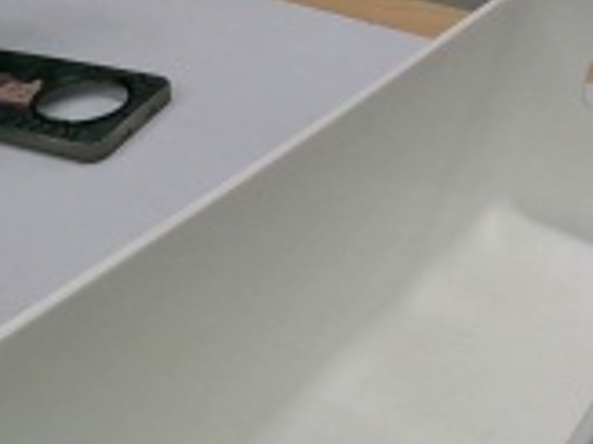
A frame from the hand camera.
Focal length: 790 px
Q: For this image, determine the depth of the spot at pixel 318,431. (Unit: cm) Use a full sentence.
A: The distance from the camera to the spot at pixel 318,431 is 24.5 centimeters.
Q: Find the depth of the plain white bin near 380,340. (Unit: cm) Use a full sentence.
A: The distance from the camera to the plain white bin near 380,340 is 27.5 centimeters.
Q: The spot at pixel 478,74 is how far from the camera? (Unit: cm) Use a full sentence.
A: Looking through the camera, the spot at pixel 478,74 is about 28.0 centimeters away.
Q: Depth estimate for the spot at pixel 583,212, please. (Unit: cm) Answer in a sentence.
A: The camera's distance to the spot at pixel 583,212 comes out to 31.4 centimeters.
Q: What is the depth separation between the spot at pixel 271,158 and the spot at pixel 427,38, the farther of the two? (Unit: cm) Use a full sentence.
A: Measured from the camera, the spot at pixel 427,38 sits behind the spot at pixel 271,158 by 31.5 centimeters.
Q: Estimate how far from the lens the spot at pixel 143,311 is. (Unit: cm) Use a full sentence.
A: The camera is separated from the spot at pixel 143,311 by 18.0 centimeters.
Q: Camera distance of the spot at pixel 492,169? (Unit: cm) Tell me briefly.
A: The depth of the spot at pixel 492,169 is 31.7 centimeters.
